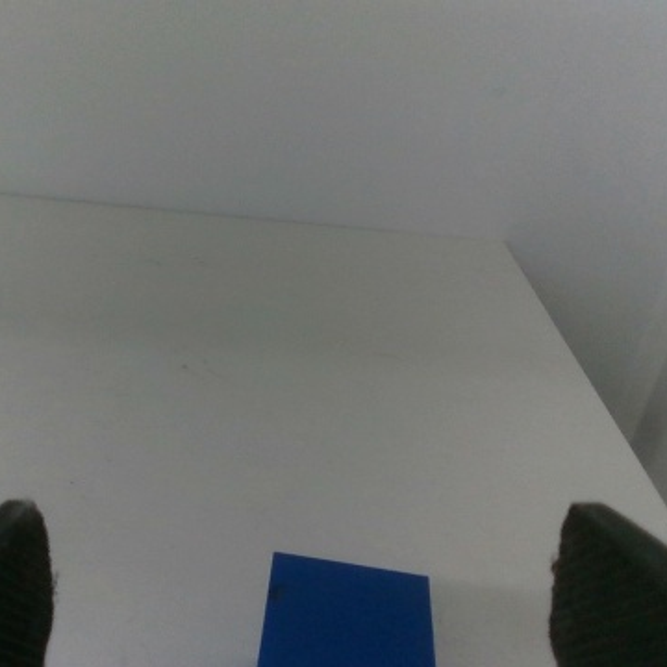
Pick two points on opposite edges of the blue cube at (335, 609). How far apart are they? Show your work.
True span: about 5.0 cm
Edge pixels: (265, 609), (430, 609)
Span in pixels = 430 - 265 = 165 px
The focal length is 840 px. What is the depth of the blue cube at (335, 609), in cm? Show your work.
Distance = focal length * true span / span in pixels = 840 * 5.0 / 165 = 25.5 cm
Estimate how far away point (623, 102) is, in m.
0.613
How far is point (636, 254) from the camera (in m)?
0.672
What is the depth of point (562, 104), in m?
0.613
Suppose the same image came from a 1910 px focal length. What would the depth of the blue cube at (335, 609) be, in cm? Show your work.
Distance = focal length * true span / span in pixels = 1910 * 5.0 / 165 = 57.9 cm
